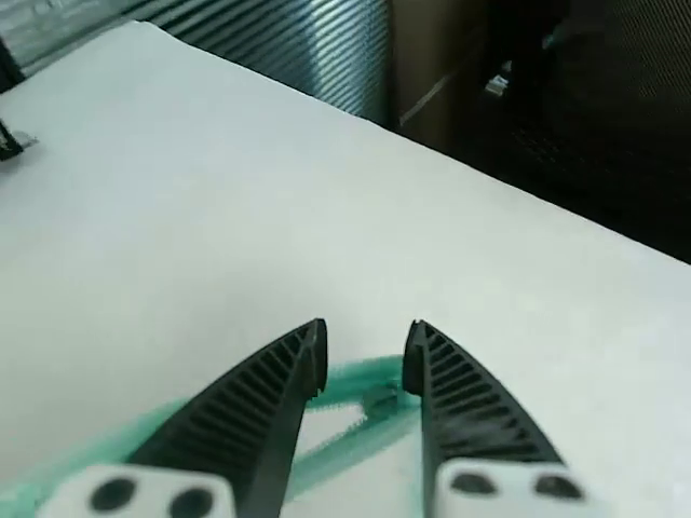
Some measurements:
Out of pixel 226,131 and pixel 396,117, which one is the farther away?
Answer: Pixel 396,117
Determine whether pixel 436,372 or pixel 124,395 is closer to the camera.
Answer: Pixel 436,372
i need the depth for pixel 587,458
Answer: 31.7 cm
